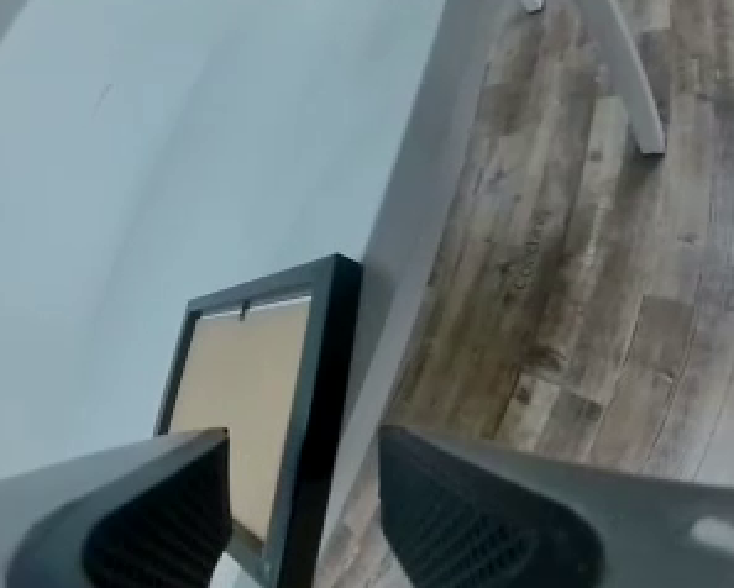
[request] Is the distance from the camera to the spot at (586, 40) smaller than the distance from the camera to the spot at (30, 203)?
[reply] no
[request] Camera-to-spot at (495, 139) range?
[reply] about 969mm
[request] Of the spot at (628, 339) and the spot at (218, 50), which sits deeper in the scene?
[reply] the spot at (218, 50)
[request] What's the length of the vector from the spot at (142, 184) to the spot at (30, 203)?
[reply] about 309mm
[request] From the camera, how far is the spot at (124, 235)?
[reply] about 887mm
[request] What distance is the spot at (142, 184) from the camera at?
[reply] about 883mm
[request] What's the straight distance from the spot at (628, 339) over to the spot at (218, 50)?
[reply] about 1263mm
